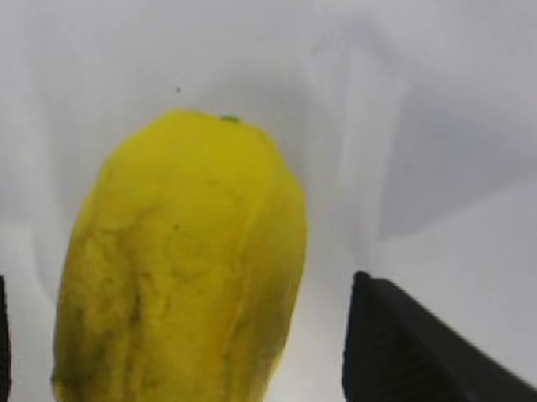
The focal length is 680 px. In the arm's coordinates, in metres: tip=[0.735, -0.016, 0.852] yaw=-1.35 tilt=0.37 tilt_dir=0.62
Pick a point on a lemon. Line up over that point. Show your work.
Lemon: at (177, 294)
Where the gripper would land: (173, 327)
Gap right in the image ≈ 0.003 m
Gap up in the image ≈ 0.009 m
Image right, in the arm's axes = (cos(yaw), sin(yaw)) = (cos(-1.35), sin(-1.35)) = (0.219, -0.976)
Image up, in the arm's axes = (-sin(yaw), cos(yaw)) = (0.976, 0.219)
Move = gap right × image right + gap up × image up = 0.003 × (0.219, -0.976) + 0.009 × (0.976, 0.219) = (0.009, -0.001) m
Goal = tip + move = (0.735, -0.016) + (0.009, -0.001) = (0.744, -0.017) m
Length of the move = √(0.009² + (-0.001)²) = 0.009 m
Lined up before moving (within 0.02 m)? 0.009 < 0.02, so yes
